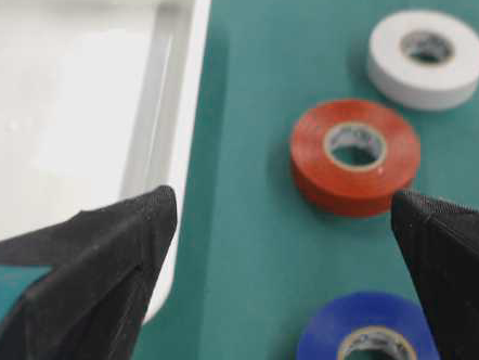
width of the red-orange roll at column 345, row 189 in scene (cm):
7.3
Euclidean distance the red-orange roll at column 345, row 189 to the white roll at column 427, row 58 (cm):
14.6
